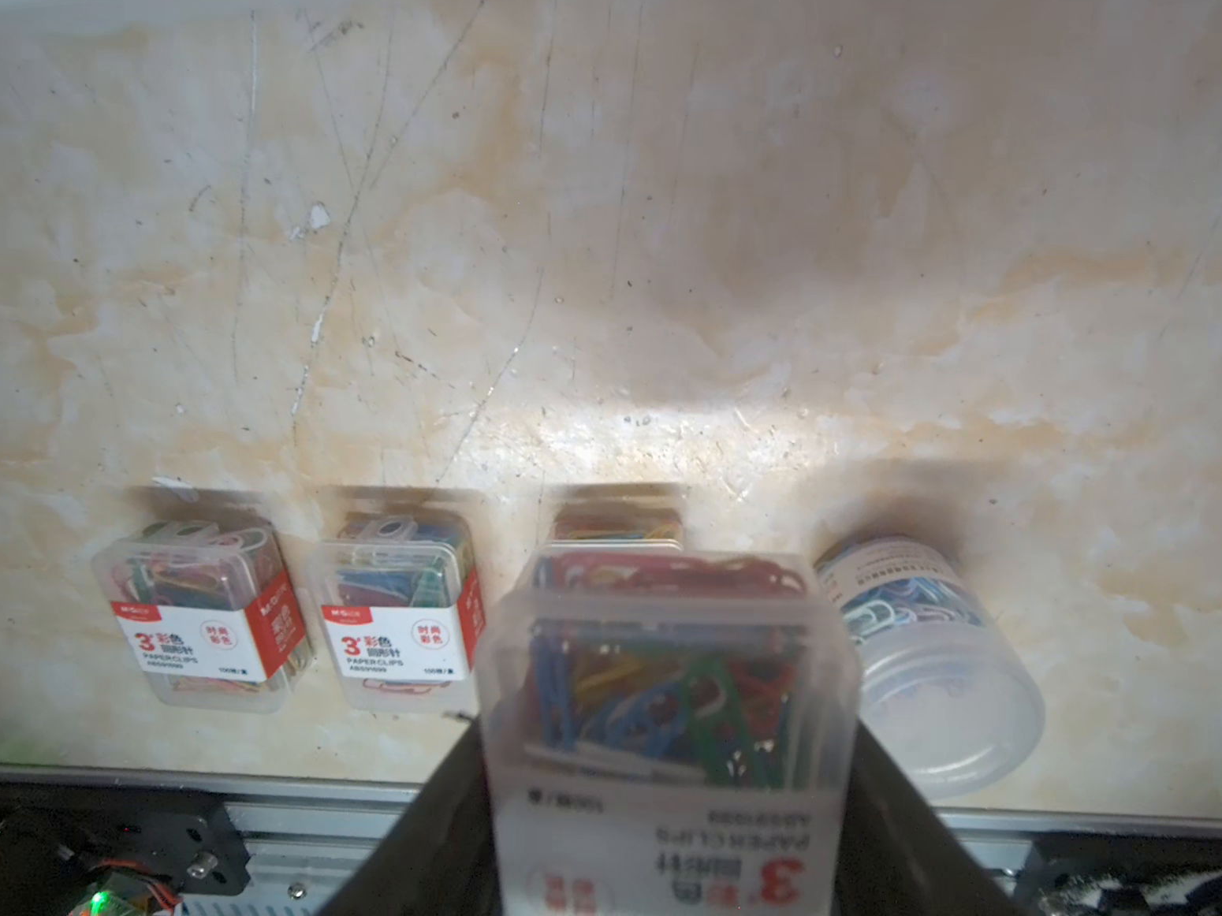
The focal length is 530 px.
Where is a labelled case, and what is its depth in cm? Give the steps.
Pixel: (192, 582)
Opposite edges: (173, 521), (238, 710)
Size in pixels = √((238 − 173)² + (710 − 521)²) = 200 px
Physical size ≈ 7.4 cm
Distance from the camera = focal length × physical size / size in pixels = 530 × 7.4 / 200 = 19.6 cm
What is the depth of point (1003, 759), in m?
0.16
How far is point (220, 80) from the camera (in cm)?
14.4
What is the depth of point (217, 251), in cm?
16.4
